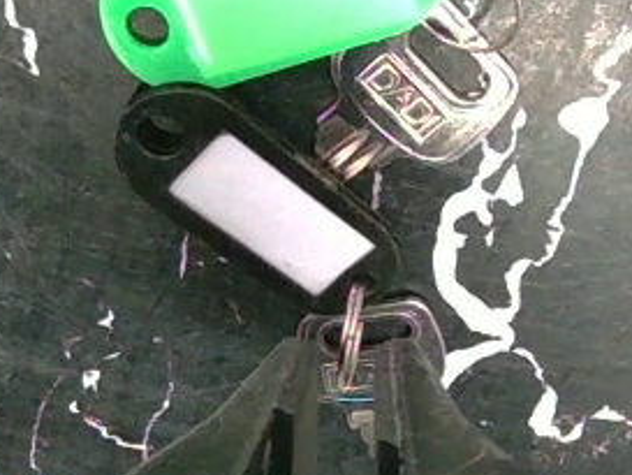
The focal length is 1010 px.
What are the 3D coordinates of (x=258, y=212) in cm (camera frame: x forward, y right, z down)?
(15.1, -0.8, -0.4)

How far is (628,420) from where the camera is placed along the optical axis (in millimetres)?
177

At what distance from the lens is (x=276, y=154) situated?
0.15 m

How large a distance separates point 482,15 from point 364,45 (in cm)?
1.7

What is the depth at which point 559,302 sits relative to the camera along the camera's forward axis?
16.3 centimetres

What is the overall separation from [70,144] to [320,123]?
0.123ft

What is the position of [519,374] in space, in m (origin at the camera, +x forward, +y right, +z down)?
(0.172, 0.035, 0.024)

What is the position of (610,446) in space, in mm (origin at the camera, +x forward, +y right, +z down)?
(180, 54, 38)

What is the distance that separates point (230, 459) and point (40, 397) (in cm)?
9.2

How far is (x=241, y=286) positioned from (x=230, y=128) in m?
0.03

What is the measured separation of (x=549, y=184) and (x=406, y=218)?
0.02 m

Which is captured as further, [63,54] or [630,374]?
[630,374]

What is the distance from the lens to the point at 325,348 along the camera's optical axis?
166mm

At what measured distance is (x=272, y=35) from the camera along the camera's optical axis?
0.14 metres

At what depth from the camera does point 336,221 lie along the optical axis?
0.497ft

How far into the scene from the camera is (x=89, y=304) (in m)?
0.17

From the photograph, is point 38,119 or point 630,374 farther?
point 630,374

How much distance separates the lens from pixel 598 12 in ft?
0.45

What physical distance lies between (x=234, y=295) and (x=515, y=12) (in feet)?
0.21

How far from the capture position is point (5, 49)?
14.5cm
